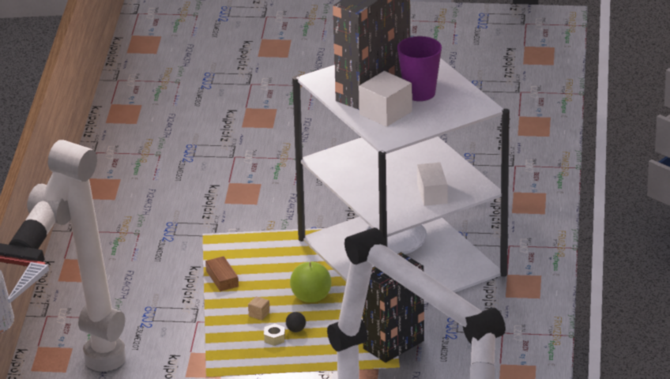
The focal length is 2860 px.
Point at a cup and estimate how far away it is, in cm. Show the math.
Position in the image: (420, 65)
Opposite edges: (419, 36), (419, 100)
Apparent span = 100 − 36 = 64 px
True span ≈ 12.4 cm
Distance = focal length × true span ÷ apparent span = 2860 × 12.4 ÷ 64 = 554.1 cm
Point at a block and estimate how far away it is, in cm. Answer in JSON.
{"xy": [222, 273], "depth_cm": 564.9}
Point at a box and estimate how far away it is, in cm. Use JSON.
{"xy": [366, 43], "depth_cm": 541.0}
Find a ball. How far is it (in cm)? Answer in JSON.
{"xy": [295, 321], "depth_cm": 549.6}
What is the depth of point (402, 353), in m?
5.46
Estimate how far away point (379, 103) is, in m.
5.40
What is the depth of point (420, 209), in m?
5.52
